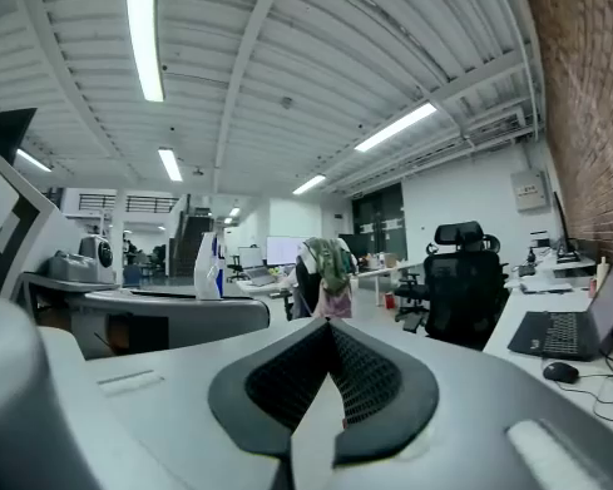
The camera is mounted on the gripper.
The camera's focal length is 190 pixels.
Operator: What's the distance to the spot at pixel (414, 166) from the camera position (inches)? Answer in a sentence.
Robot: The camera sees the spot at pixel (414, 166) at a depth of 107.4 inches.
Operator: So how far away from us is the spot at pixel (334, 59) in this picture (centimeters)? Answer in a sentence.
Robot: The camera is separated from the spot at pixel (334, 59) by 118.9 centimeters.
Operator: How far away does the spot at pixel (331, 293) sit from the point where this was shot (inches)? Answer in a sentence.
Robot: The estimated depth of the spot at pixel (331, 293) from the camera is 49.0 inches.
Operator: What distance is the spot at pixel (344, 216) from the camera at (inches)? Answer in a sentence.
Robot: The camera sees the spot at pixel (344, 216) at a depth of 155.3 inches.
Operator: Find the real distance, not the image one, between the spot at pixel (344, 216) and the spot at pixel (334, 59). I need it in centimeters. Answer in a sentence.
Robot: The Euclidean distance from the spot at pixel (344, 216) to the spot at pixel (334, 59) measures 299.3 centimeters.
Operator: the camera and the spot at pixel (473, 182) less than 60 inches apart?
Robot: No.
